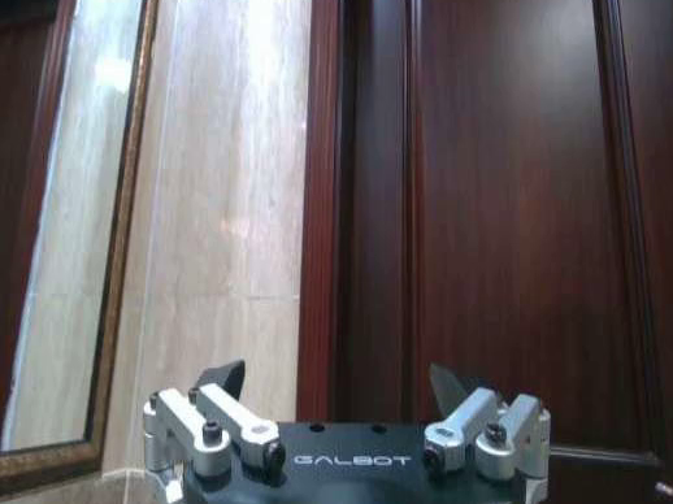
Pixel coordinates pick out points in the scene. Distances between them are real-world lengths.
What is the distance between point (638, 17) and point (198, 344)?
1046 millimetres

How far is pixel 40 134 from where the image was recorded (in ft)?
3.821

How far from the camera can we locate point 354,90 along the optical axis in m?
1.003

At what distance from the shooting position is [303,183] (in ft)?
2.989

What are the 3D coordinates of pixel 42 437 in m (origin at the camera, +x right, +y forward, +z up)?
(-0.691, 0.959, -0.326)

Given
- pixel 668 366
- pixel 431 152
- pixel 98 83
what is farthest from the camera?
pixel 98 83

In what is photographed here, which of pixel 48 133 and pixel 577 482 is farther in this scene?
pixel 48 133

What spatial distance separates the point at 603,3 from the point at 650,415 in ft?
2.018

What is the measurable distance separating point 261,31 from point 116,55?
443 mm

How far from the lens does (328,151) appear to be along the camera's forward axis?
0.881 m

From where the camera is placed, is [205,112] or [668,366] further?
[205,112]

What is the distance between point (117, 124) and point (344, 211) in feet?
2.091

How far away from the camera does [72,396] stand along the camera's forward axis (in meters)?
0.982

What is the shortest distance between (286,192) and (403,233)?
0.265m

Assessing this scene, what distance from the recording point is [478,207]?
0.898 metres

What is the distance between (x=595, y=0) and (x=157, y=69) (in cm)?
100.7

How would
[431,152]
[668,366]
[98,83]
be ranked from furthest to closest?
1. [98,83]
2. [431,152]
3. [668,366]

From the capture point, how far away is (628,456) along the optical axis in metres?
0.748

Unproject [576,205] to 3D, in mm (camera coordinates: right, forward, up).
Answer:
(468, 844, 69)

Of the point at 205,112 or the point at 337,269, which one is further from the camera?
the point at 205,112

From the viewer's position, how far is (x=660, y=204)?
80.0 cm

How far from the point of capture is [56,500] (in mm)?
730

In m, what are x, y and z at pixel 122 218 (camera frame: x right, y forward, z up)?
(-0.457, 0.875, 0.054)
